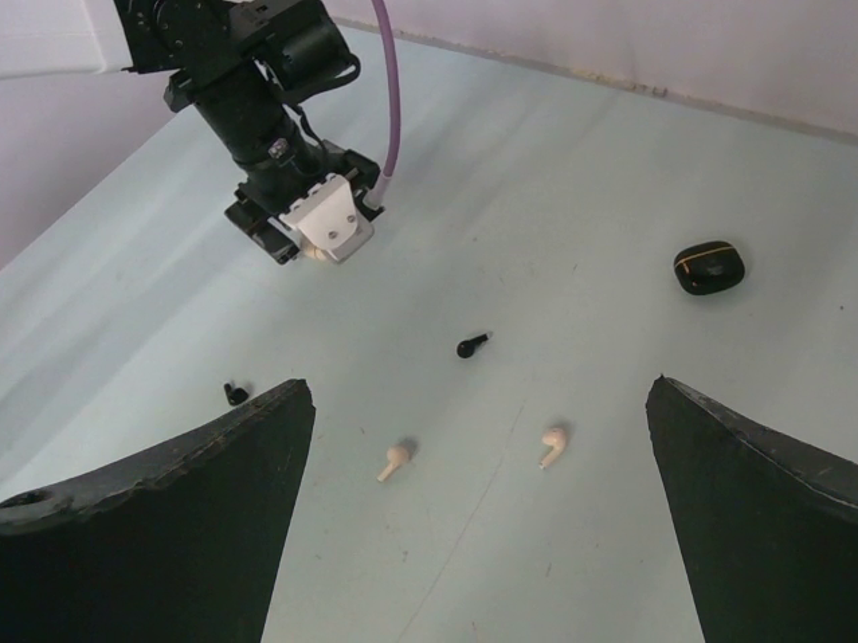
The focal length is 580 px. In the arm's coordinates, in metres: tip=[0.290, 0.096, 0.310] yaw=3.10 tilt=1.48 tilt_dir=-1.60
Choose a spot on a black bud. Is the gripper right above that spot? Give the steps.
Black bud: at (466, 348)
Where the gripper would land: (562, 588)
Offset right in the image ≈ -0.066 m
Offset up in the image ≈ 0.190 m
Image right, in the arm's axes = (cos(yaw), sin(yaw)) = (cos(3.10), sin(3.10)) = (-0.999, 0.042)
Image up, in the arm's axes = (-sin(yaw), cos(yaw)) = (-0.042, -0.999)
Move = offset right · image right + offset up · image up = -0.066 · (-0.999, 0.042) + 0.190 · (-0.042, -0.999) = (0.058, -0.193) m
New position = tip + move = (0.290, 0.096) + (0.058, -0.193) = (0.348, -0.097) m
Length of the move = √(0.058² + (-0.193)²) = 0.202 m
Lined up (within 0.02 m)? 0.202 ≥ 0.02, so no
